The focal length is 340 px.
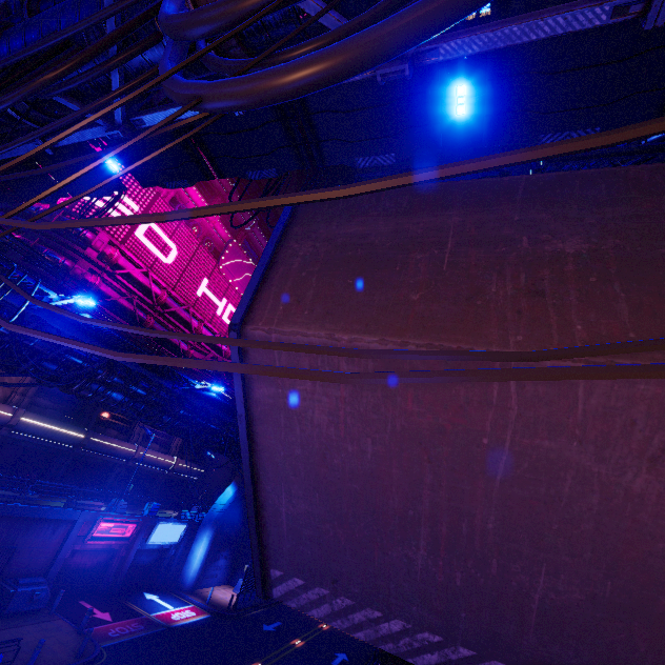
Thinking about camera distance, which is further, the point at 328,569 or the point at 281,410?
the point at 328,569

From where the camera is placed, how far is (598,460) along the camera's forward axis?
3.27 m

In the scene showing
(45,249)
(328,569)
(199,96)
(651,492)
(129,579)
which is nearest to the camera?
(199,96)

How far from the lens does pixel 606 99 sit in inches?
314

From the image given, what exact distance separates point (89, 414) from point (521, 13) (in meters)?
32.9

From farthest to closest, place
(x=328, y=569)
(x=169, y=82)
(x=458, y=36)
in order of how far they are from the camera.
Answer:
(x=328, y=569)
(x=458, y=36)
(x=169, y=82)

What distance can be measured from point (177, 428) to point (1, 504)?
855 centimetres

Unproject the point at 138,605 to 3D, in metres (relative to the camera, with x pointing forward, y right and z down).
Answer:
(22.56, -13.08, 18.40)

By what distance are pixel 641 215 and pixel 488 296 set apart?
1868mm

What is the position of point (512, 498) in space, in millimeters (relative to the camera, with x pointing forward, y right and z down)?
(3696, 1979, 1821)

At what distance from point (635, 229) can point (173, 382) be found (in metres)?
18.8

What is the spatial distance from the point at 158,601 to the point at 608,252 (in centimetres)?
3275

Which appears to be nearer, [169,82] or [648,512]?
[169,82]

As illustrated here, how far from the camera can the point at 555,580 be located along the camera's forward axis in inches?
147

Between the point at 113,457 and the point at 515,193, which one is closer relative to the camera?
the point at 515,193

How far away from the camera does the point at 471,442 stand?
3727 millimetres

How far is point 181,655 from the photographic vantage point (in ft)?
60.5

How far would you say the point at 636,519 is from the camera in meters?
3.26

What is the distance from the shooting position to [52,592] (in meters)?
20.2

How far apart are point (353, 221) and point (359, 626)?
6189 millimetres

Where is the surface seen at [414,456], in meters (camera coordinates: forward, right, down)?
(4.06, 0.98, 1.49)

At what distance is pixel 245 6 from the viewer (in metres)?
2.65

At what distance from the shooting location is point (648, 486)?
124 inches
